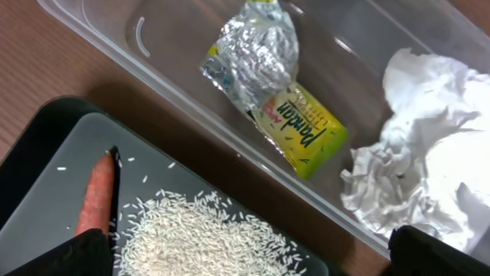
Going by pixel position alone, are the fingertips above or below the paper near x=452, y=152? In the shot, the fingertips are below the paper near x=452, y=152.
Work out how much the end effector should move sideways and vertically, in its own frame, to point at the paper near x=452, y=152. It's 142 mm to the right and 29 mm down.
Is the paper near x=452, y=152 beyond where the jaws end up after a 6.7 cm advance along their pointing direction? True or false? True.
